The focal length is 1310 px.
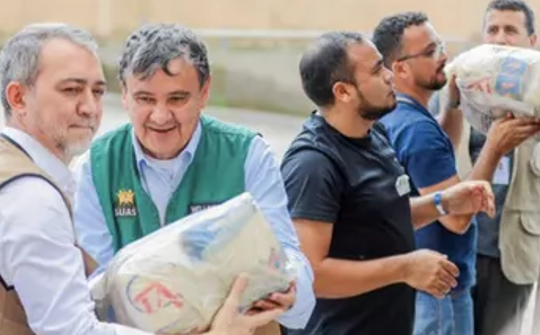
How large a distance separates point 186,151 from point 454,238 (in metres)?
1.81

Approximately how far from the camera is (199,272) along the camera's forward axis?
314 cm

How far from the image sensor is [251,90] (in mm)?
21240

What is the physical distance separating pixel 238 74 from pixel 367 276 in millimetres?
17532

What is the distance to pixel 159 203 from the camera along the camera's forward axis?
363 centimetres

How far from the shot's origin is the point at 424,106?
17.2ft

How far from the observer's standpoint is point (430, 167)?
16.4ft

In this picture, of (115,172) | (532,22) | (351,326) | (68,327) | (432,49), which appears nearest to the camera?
(68,327)

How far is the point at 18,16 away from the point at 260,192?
764 inches

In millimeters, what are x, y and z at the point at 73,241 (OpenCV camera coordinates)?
(-448, 168, 2967)

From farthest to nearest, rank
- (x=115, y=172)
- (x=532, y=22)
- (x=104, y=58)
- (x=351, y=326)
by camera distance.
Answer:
(x=104, y=58), (x=532, y=22), (x=351, y=326), (x=115, y=172)

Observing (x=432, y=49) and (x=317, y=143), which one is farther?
(x=432, y=49)

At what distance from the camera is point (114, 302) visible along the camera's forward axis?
320cm

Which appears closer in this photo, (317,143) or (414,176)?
(317,143)

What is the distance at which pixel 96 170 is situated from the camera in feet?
12.0

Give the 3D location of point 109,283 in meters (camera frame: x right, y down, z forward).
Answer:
(-0.39, 0.29, 3.21)

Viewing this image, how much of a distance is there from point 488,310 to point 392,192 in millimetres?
1667

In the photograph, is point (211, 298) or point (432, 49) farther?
point (432, 49)

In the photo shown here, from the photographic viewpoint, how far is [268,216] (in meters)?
3.63

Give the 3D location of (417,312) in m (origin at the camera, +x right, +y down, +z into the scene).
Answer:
(0.59, 0.58, 5.24)

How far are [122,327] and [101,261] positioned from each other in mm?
532

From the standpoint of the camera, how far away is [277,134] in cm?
1749

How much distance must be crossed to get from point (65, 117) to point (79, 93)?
8 centimetres
